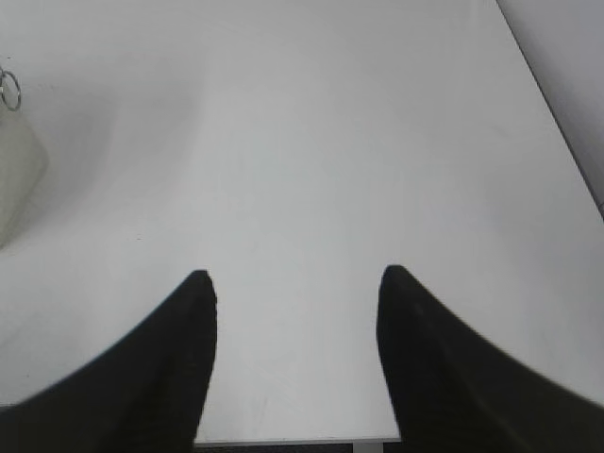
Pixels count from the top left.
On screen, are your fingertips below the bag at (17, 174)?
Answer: yes
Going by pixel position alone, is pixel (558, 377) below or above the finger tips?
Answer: below
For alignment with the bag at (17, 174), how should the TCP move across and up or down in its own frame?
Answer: 8.5 inches to the left and 2.1 inches down
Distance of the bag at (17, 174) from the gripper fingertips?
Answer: 13.2 inches
